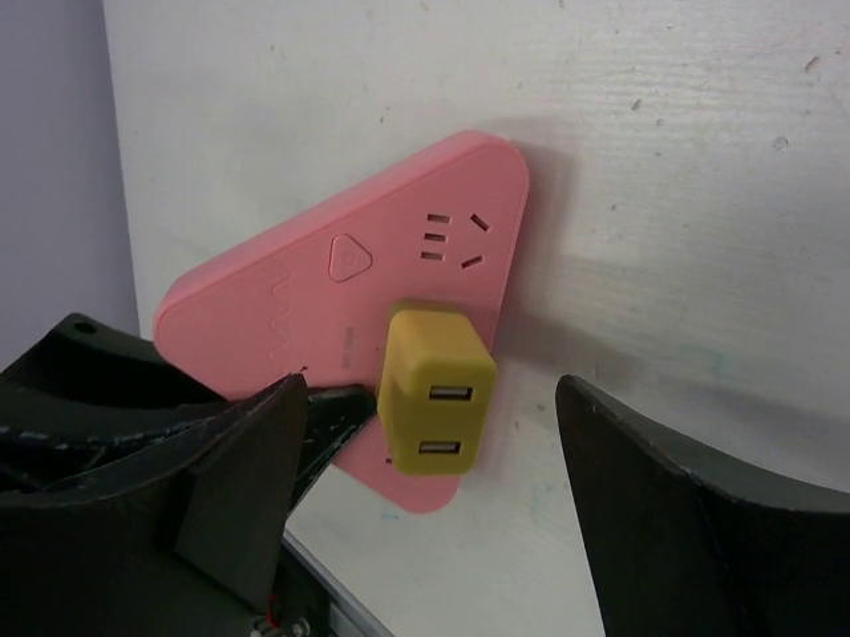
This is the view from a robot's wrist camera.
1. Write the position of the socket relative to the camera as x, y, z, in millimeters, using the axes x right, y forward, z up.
(-45, 168, 9)
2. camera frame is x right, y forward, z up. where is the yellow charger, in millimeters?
(1, 143, -15)
